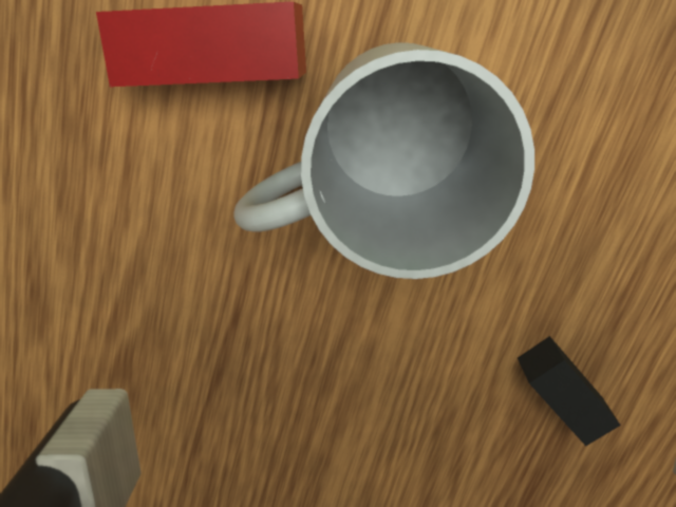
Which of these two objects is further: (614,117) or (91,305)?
(91,305)

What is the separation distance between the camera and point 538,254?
0.955 ft

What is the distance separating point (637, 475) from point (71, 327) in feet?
1.11

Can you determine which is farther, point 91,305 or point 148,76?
point 91,305

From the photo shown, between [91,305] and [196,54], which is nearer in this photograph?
[196,54]

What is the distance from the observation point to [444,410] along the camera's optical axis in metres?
0.33

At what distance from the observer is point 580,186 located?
27.7 centimetres

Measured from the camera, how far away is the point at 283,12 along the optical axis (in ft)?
0.73

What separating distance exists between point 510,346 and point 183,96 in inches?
8.37

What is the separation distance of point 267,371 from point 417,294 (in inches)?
3.77

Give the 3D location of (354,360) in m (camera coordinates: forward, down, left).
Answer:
(0.318, 0.060, -0.009)

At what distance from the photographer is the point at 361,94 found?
0.26 meters

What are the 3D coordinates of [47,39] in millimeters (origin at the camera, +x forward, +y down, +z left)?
(263, -98, 134)

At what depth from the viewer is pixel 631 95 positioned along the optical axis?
261 millimetres

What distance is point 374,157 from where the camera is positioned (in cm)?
27.2

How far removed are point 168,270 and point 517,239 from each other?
18.1 centimetres

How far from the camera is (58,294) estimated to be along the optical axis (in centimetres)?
31.1
